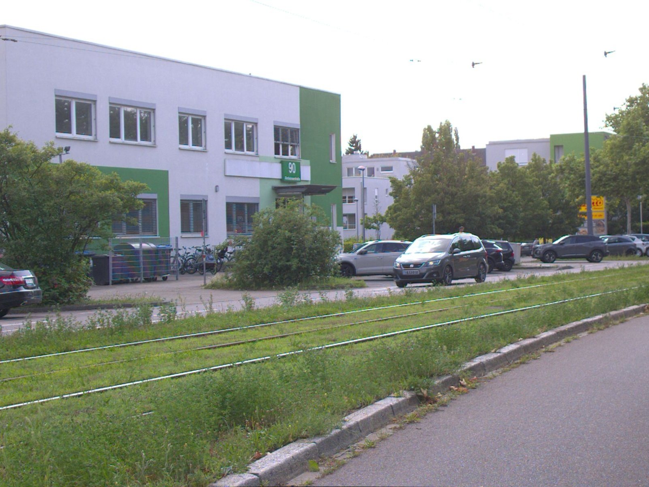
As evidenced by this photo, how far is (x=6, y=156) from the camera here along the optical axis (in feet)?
113

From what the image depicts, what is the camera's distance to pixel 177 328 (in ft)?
72.8

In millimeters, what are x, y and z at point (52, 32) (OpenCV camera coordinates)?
(-10115, -7816, 51671)

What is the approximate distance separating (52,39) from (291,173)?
19842 mm

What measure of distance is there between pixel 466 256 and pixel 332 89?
29701 millimetres

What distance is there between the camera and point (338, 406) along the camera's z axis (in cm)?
1029

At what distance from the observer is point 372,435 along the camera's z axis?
9880 mm

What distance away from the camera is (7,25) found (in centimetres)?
5002

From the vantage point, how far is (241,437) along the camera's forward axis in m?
8.81

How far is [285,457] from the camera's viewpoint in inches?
334

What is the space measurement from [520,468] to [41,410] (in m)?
4.88

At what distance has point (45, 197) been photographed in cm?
3589

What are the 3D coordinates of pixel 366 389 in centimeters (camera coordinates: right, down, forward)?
(35, 123, 1177)

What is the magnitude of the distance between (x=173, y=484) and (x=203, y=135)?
55.2 m

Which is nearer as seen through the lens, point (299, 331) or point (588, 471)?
point (588, 471)

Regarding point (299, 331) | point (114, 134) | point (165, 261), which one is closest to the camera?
point (299, 331)

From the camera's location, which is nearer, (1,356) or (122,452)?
(122,452)

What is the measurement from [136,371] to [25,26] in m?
36.6

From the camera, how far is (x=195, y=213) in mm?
60801

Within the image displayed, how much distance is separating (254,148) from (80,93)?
563 inches

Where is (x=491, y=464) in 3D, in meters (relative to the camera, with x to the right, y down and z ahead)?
(1.06, 1.40, 8.87)

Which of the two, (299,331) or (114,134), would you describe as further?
(114,134)

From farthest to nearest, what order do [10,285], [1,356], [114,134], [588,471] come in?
1. [114,134]
2. [10,285]
3. [1,356]
4. [588,471]
